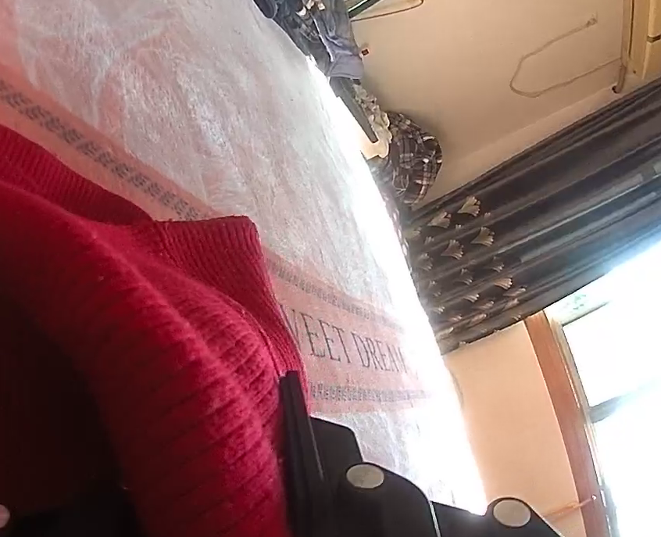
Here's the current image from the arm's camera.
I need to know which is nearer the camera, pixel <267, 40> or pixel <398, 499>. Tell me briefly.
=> Closer: pixel <398, 499>
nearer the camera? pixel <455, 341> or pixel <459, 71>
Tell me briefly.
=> Pixel <459, 71>, I think.
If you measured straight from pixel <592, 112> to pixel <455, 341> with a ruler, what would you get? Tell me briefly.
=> Close to 1.74 m.
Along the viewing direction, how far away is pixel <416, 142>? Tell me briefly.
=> It's roughly 2.37 m from the lens.
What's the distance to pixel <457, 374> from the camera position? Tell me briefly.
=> Around 2.64 m.
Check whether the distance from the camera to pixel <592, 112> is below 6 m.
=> yes
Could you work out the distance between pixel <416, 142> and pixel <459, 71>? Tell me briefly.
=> Best guess: 0.45 m.
